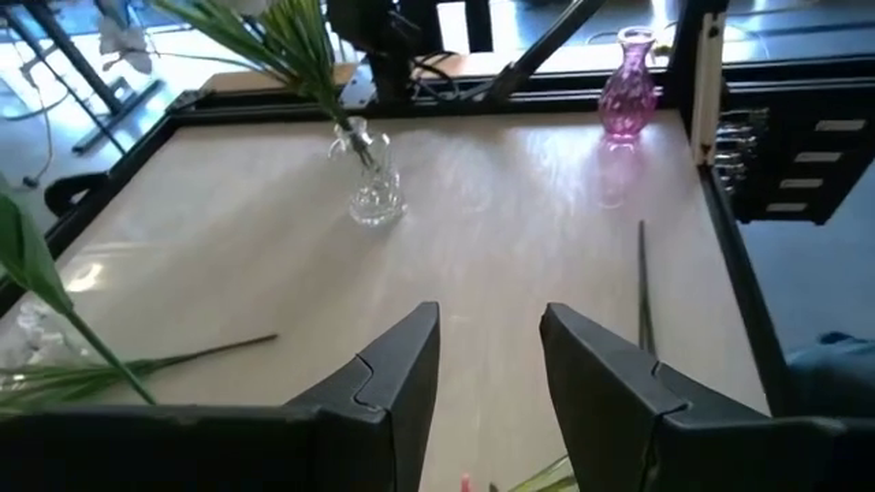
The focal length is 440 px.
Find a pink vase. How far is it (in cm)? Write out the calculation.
Pixel: (626, 103)
Edge pixels: (627, 28), (627, 140)
Span in pixels = 140 − 28 = 112 px
Actual span ≈ 11.9 cm
Depth = focal length × actual span / span in pixels = 440 × 11.9 / 112 = 46.8 cm
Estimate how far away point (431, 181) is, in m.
0.52
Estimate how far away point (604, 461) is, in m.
0.07
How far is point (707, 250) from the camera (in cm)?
39.9
